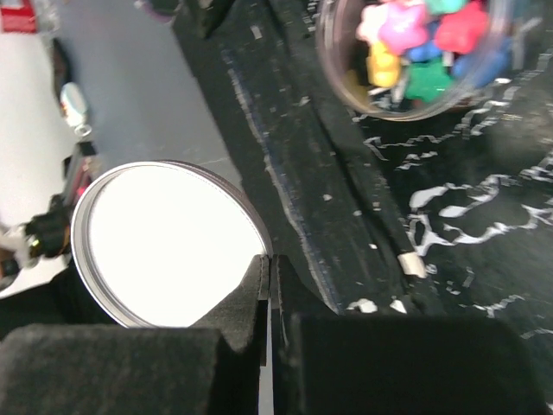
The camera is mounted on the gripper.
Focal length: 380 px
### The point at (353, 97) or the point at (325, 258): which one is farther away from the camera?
The point at (325, 258) is the farther one.

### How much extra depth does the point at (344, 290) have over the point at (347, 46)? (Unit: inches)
4.3 inches farther.

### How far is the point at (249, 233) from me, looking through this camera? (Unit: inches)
It's roughly 5.6 inches from the lens.

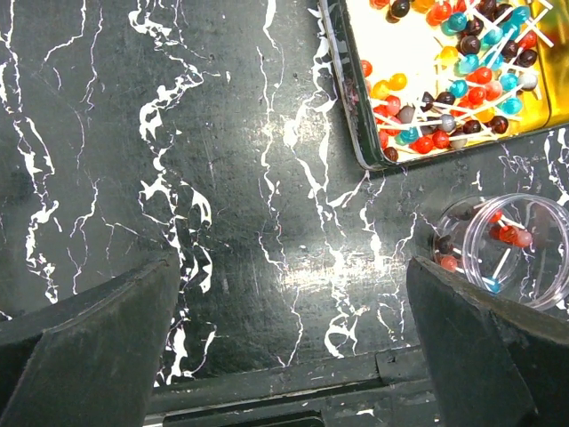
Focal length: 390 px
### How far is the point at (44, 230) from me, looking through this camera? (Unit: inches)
It's roughly 11.4 inches from the lens.

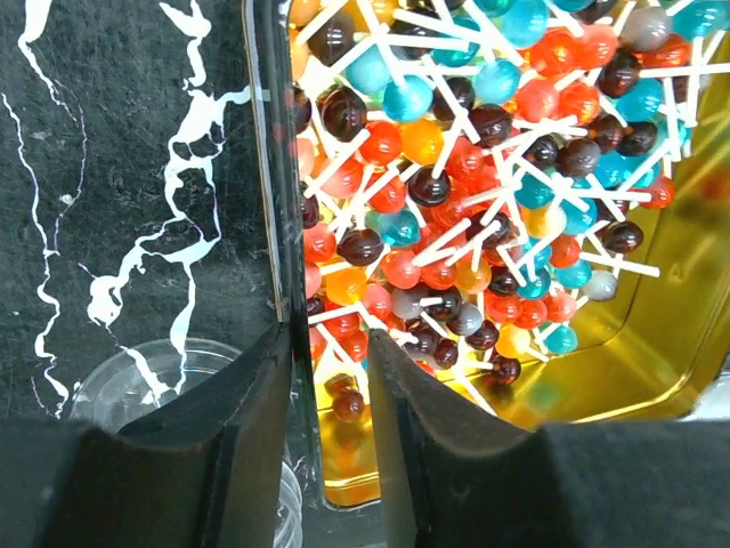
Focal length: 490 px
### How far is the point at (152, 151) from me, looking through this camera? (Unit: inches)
It's roughly 5.8 inches from the lens.

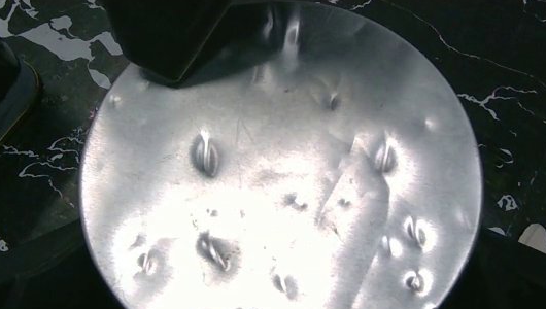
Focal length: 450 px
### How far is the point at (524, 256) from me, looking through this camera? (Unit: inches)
It's roughly 3.2 inches from the lens.

